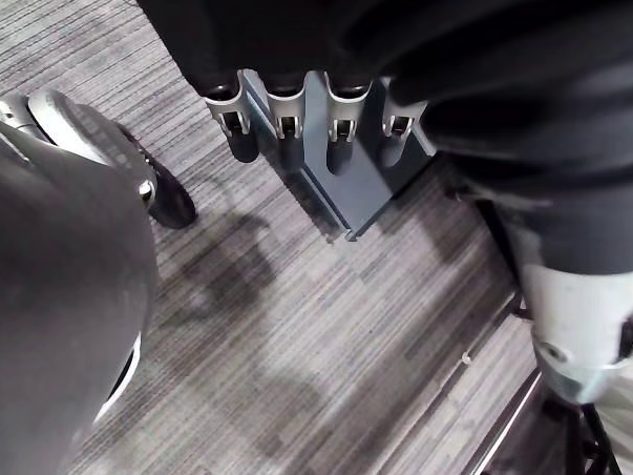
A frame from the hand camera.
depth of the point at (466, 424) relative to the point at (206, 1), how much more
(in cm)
Roughly 70.6cm.
